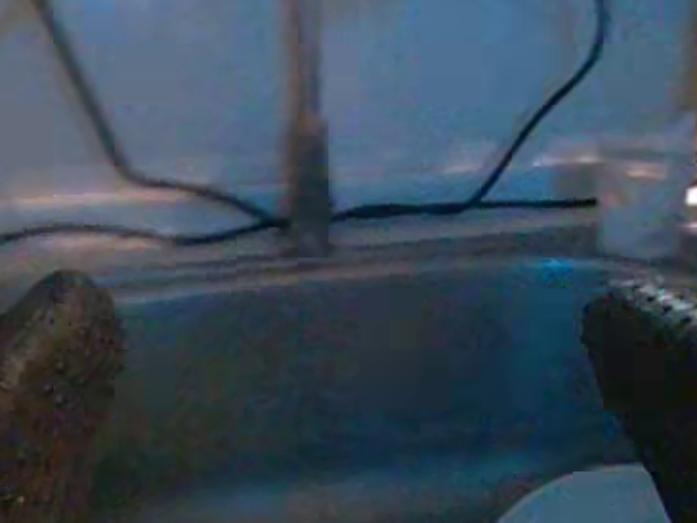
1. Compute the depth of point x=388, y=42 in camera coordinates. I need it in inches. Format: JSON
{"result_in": 21.1}
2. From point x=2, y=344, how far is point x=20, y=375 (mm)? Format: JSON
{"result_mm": 6}
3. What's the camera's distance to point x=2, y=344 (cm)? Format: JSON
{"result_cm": 7.7}
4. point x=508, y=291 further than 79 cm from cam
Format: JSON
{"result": false}
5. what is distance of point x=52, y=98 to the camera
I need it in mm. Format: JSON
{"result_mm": 478}
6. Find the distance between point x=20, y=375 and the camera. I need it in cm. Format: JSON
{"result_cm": 7.3}
